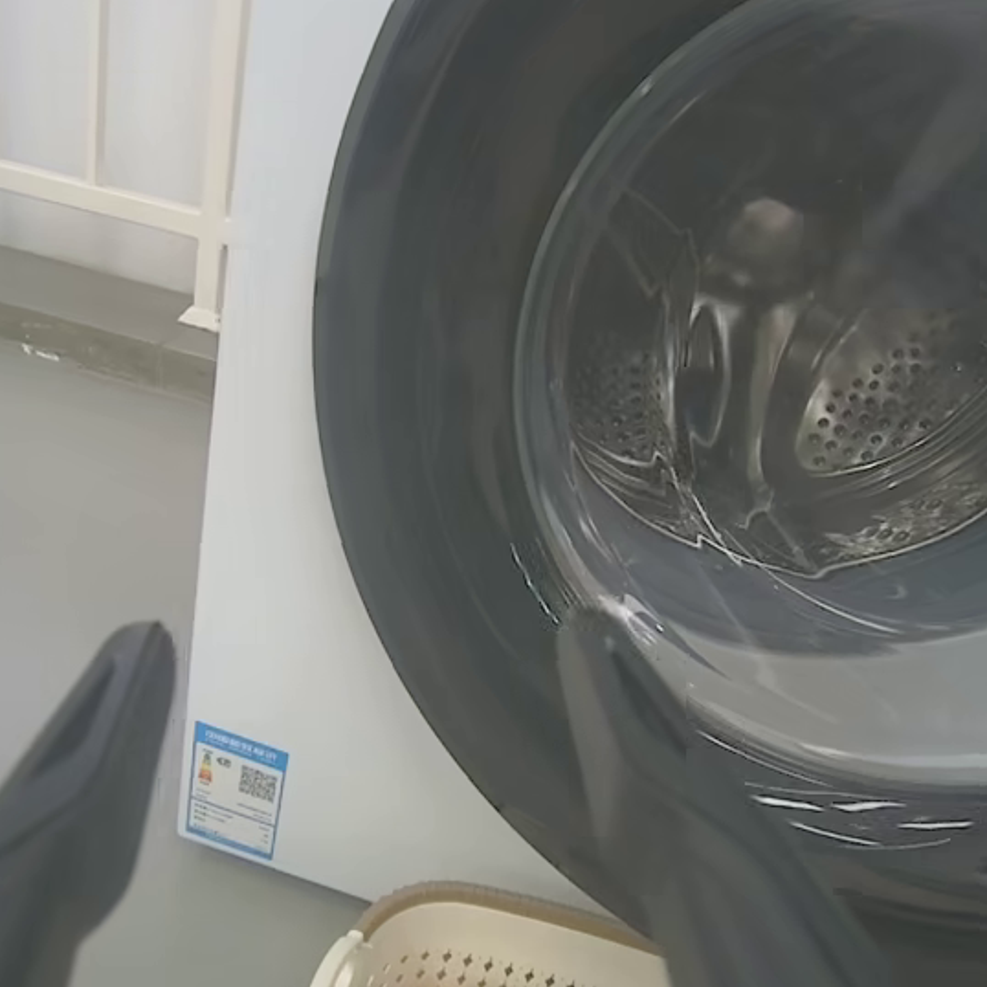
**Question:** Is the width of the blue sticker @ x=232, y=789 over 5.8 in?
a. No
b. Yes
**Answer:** a.

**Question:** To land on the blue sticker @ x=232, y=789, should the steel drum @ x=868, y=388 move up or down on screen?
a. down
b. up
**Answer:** a.

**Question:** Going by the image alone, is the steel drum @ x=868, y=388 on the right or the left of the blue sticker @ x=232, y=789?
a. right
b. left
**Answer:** a.

